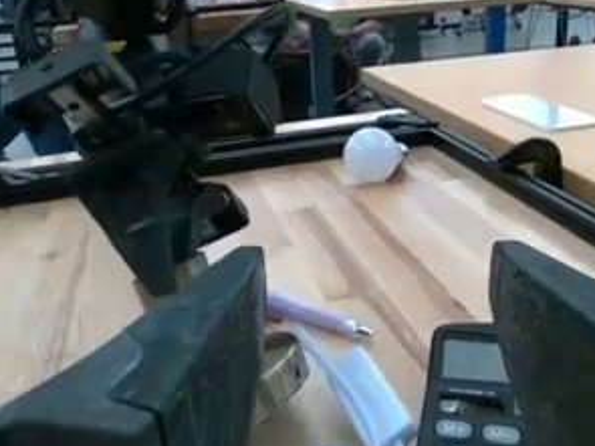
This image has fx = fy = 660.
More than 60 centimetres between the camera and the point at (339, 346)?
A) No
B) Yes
A
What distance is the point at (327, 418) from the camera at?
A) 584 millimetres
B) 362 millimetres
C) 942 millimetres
B
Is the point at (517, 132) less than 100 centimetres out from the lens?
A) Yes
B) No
A
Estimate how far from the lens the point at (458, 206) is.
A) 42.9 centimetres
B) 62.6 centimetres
B
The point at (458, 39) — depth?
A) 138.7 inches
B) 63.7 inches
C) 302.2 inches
A
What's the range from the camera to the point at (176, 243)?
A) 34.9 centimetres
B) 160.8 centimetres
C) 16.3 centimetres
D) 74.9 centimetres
A
